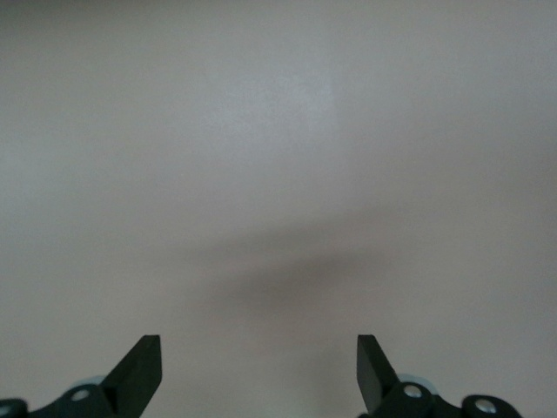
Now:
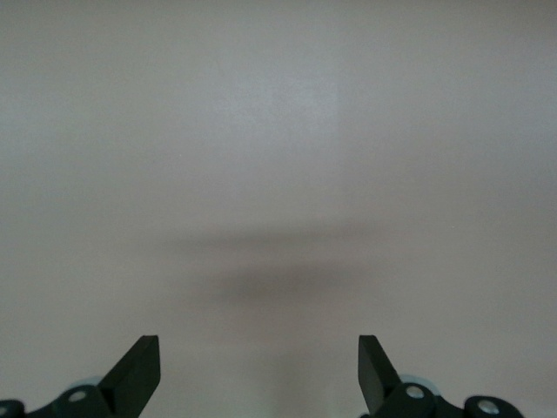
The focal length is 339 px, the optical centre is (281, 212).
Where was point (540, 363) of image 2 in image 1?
out of view
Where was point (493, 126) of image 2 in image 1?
[500, 90]
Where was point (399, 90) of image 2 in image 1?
[395, 69]
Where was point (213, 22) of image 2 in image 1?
[193, 34]
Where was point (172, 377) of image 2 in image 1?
[210, 400]
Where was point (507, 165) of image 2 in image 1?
[522, 128]
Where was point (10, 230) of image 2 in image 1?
[27, 277]
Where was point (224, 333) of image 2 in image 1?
[256, 348]
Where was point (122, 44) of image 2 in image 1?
[106, 74]
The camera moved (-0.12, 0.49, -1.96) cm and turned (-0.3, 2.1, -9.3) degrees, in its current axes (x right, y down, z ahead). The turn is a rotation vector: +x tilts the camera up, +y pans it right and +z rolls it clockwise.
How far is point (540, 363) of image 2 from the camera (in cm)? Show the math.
Match in image 1: out of view, so can't triangulate
Depth ≈ 64.4 cm
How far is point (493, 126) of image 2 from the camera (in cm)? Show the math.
Match in image 1: (500, 90)
Lens distortion: small
Corrected for the turn = (500, 90) rotated by (0.3, -2.1, 9.3) degrees = (500, 126)
Parallax in x = 500 - 493 = 7 px, too small to triangulate
Depth ≈ 57.0 cm
